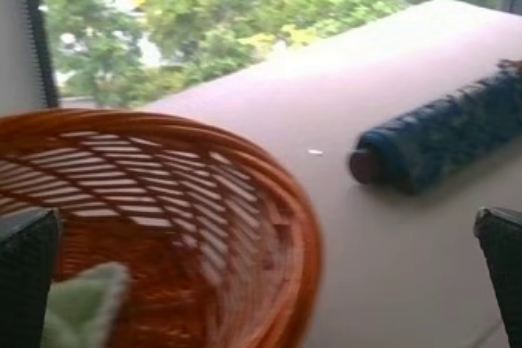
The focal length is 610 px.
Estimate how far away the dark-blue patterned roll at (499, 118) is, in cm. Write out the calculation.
Physical size ≈ 6.1 cm
Edges: (479, 79), (511, 141)
Size in pixels = √((511 - 479)² + (141 - 79)²) = 70 px
Depth = focal length · physical size / size in pixels = 610 · 6.1 / 70 = 53.2 cm
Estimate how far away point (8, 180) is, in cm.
37.9
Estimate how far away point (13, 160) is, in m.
0.379
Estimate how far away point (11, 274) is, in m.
0.081
